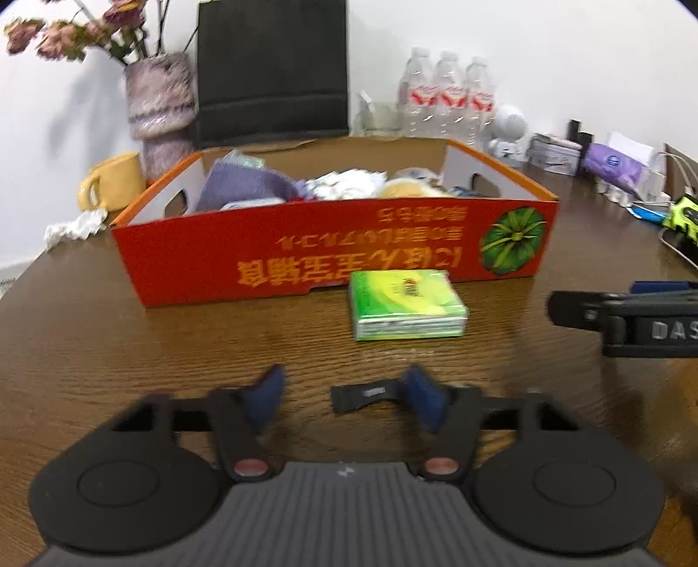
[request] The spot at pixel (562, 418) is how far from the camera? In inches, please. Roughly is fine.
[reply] 3in
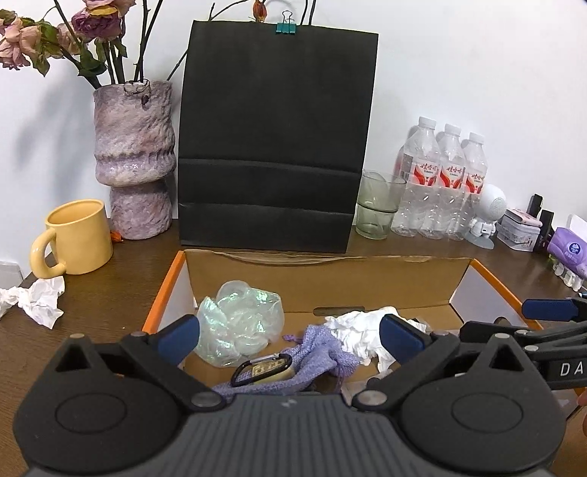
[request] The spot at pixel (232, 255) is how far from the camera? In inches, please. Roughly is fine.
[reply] 10in
